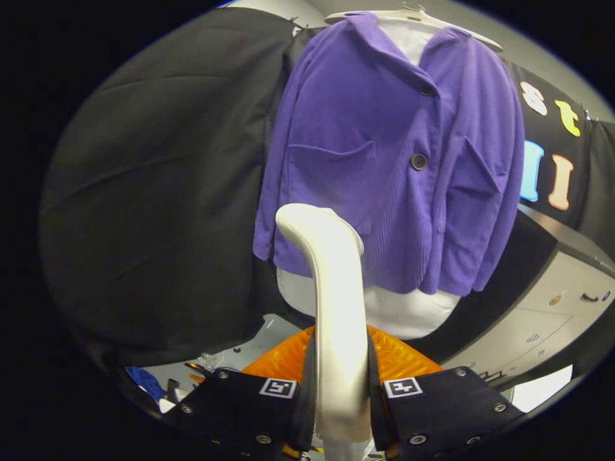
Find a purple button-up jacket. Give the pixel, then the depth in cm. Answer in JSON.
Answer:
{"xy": [387, 153], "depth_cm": 21.7}

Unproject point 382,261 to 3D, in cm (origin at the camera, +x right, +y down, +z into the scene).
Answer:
(8.8, 4.3, 23.6)

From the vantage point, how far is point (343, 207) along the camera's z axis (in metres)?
0.260

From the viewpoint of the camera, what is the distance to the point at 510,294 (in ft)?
0.684

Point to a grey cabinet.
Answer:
[558,300]

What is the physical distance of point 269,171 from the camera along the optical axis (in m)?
0.296

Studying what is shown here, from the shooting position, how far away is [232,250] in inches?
33.67

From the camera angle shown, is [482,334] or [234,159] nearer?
[482,334]

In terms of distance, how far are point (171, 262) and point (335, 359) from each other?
31.27 inches

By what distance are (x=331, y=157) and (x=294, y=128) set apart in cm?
7.2

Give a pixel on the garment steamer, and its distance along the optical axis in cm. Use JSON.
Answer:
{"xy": [336, 307], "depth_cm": 10.9}

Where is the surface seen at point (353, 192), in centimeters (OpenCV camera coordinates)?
(5.5, -5.4, 24.9)

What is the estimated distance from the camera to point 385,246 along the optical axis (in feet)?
0.755

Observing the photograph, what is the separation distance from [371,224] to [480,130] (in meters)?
0.208

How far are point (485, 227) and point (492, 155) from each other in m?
0.109

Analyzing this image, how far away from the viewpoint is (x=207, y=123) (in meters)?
0.589

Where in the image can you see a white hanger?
(418,16)

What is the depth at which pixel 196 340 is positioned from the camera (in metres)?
0.804

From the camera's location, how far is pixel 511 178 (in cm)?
17.4

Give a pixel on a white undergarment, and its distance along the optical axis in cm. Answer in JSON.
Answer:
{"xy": [401, 314], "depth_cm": 25.5}

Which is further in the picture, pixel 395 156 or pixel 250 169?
pixel 250 169
